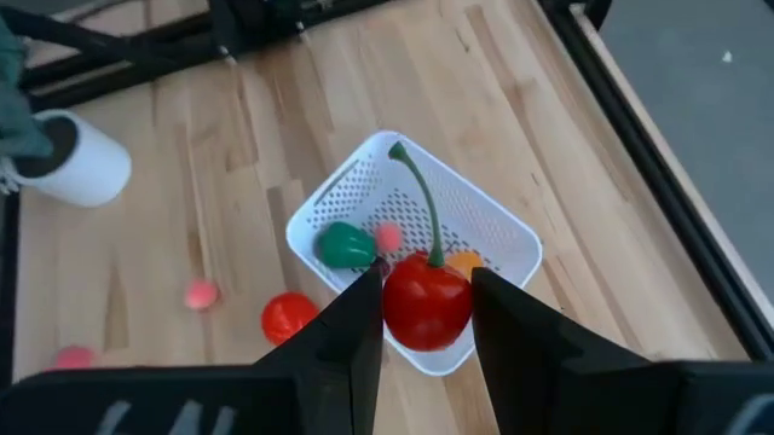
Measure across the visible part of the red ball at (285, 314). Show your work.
Real span ~ 5.2 cm
Opposite edges: (264, 332), (307, 297)
Span in pixels = sqrt((307 - 264)**2 + (332 - 297)**2) = 55 px
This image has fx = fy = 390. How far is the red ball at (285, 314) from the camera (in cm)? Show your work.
Distance from the camera = focal length * real span / span in pixels = 390 * 5.2 / 55 = 36.9 cm
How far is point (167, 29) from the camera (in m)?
0.550
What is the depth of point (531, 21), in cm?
51.5
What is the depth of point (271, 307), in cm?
37.9
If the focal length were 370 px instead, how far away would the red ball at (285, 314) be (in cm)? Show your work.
Distance from the camera = focal length * real span / span in pixels = 370 * 5.2 / 55 = 35.0 cm
